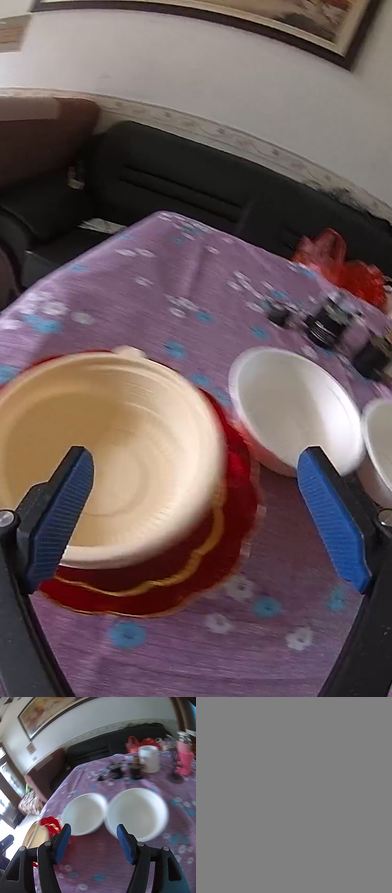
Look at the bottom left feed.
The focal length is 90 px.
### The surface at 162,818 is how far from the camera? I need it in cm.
The depth is 16.4 cm.

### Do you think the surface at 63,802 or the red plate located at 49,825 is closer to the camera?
That would be the red plate located at 49,825.

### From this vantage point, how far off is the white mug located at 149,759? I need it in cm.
I'd say 31.0 cm.

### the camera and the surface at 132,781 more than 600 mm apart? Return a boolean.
False

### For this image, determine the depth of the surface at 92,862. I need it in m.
Depth: 0.187 m.

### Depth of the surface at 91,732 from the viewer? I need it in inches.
Roughly 54.1 in.

